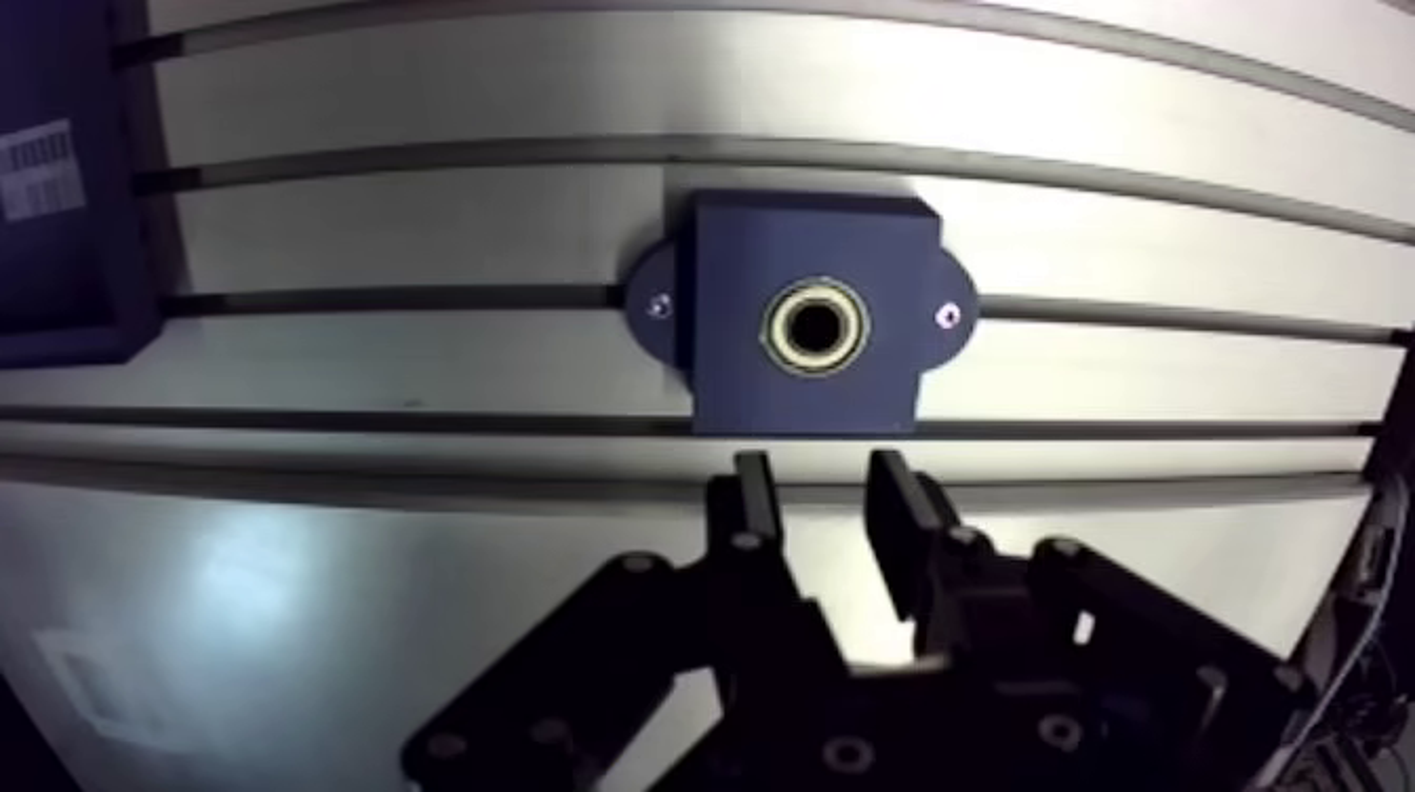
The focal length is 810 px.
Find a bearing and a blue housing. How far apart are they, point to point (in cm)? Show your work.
Bearing: pixel (815, 291), depth ≈ 24.0 cm
Blue housing: pixel (727, 253), depth ≈ 23.6 cm
Difference across the image ≈ 2.9 cm
Depth difference = 24.0 - 23.6 = 0.4 cm
Total distance = sqrt(difference across the image^2 + depth difference^2) = sqrt(2.9^2 + 0.4^2) = 2.9 cm
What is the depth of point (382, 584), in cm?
31.9
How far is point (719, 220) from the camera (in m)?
0.231
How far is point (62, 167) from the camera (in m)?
0.234
